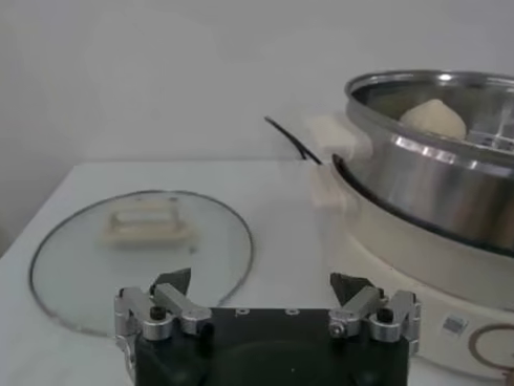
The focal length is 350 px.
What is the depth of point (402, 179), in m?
0.267
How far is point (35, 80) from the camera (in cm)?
57.7
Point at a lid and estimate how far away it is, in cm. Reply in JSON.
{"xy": [142, 235], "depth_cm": 42.4}
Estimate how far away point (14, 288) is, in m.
0.381
